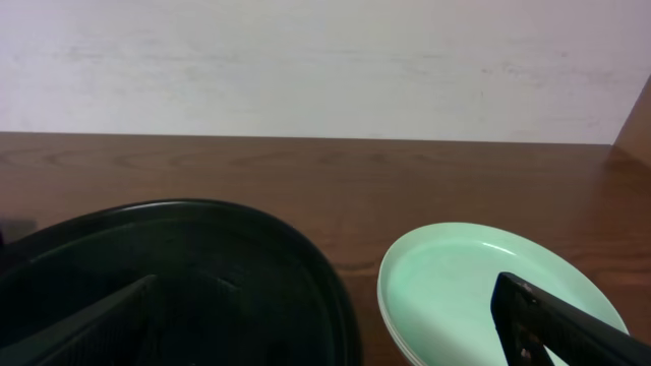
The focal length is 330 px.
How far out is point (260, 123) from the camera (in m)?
0.593

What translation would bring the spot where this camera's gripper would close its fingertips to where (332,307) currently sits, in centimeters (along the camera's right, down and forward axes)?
(0.8, 6.8, 17.4)

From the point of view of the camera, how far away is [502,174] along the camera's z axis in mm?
509

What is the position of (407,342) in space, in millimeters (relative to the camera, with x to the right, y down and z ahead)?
(67, 126, 257)

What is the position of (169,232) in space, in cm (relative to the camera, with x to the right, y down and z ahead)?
(-16.9, 5.6, 36.3)

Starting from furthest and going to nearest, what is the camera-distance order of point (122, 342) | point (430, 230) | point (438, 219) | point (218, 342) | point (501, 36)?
1. point (501, 36)
2. point (438, 219)
3. point (430, 230)
4. point (218, 342)
5. point (122, 342)

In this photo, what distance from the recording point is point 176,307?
28.2cm

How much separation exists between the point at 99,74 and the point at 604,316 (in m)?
0.731

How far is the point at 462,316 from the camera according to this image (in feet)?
0.916

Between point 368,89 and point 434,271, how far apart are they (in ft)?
1.123

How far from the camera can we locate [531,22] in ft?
1.630

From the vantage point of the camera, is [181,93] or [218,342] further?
[181,93]

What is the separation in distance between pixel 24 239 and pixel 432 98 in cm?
57.6

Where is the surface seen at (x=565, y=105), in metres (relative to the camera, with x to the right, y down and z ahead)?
(0.417, -0.131, 0.562)

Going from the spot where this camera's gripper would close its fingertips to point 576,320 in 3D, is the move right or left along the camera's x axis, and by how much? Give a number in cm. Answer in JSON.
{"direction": "right", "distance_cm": 5.1}

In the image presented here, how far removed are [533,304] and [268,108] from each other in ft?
1.788

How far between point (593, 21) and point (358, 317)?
0.562 metres

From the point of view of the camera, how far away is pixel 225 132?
605 mm

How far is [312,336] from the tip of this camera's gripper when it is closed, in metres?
0.187

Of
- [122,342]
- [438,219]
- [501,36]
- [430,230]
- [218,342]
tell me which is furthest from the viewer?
[501,36]

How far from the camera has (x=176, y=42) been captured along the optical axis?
528mm

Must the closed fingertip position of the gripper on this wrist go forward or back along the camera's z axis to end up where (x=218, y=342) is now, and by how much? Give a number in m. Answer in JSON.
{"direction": "forward", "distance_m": 0.162}

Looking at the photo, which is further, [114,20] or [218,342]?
[114,20]

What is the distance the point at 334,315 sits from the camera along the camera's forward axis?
263 millimetres

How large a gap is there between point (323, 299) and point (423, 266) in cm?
10.5

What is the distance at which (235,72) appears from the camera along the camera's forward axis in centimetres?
54.9

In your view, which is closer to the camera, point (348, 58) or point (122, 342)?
point (122, 342)
